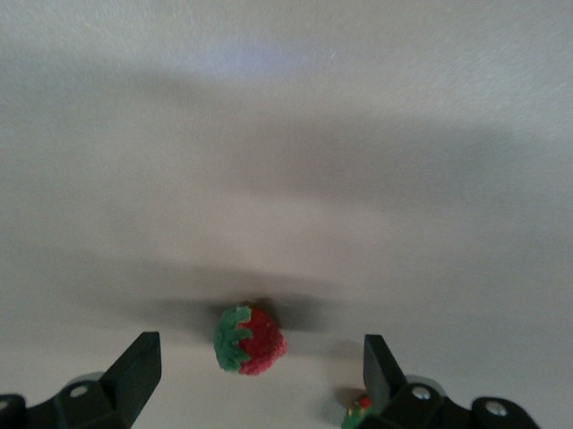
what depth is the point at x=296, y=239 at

Approximately 161 millimeters

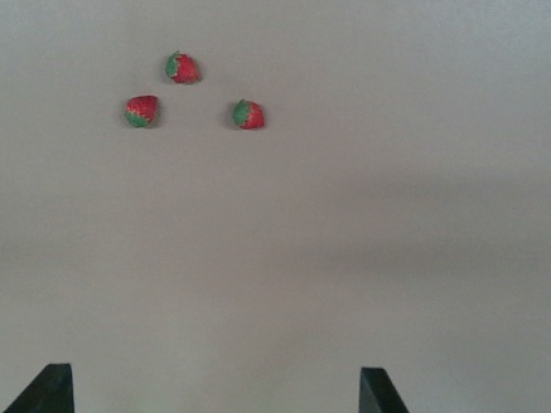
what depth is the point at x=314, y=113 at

Approximately 564 millimeters

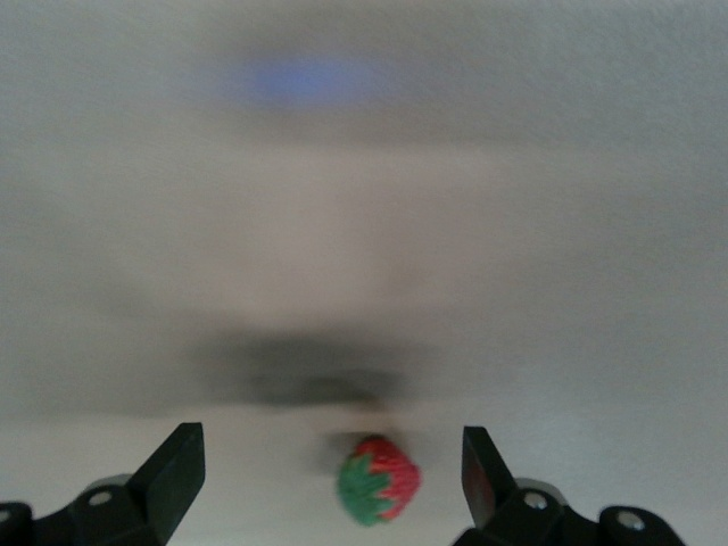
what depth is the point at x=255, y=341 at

Approximately 159 millimeters

